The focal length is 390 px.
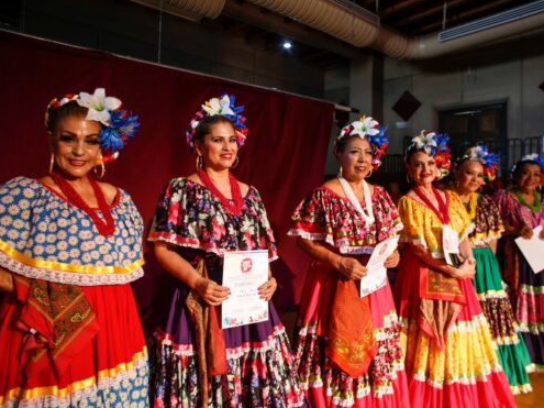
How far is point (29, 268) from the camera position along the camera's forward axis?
126 cm

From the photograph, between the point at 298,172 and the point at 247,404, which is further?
the point at 298,172

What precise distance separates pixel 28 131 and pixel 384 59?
26.4 feet

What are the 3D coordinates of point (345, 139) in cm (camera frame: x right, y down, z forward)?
(42, -37, 216)

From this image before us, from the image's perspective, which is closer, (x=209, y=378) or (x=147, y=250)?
(x=209, y=378)

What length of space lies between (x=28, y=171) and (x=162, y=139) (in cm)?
92

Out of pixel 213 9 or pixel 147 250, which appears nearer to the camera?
pixel 147 250

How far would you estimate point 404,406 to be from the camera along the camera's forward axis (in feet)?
6.79

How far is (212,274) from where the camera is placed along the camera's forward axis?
164cm

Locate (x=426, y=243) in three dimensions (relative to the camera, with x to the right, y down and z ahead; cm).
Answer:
(92, 23, 224)

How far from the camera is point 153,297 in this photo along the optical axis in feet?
9.89

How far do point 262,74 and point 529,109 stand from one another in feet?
18.0

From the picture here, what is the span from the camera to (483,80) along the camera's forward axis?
802 centimetres

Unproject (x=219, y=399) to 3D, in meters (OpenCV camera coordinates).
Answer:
(-0.21, 0.80, 1.59)

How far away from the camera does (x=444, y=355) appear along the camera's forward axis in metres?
2.20

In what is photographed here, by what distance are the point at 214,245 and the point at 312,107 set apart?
2.67 m

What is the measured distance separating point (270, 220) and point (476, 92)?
6809 mm

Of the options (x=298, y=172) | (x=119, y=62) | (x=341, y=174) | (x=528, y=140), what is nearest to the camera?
(x=341, y=174)

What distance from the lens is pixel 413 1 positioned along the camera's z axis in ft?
19.4

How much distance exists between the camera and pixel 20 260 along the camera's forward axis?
1265mm

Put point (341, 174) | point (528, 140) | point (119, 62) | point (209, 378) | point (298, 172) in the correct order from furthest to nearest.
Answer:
point (528, 140) → point (298, 172) → point (119, 62) → point (341, 174) → point (209, 378)

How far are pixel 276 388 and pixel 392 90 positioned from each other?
8896 millimetres

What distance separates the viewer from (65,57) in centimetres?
265
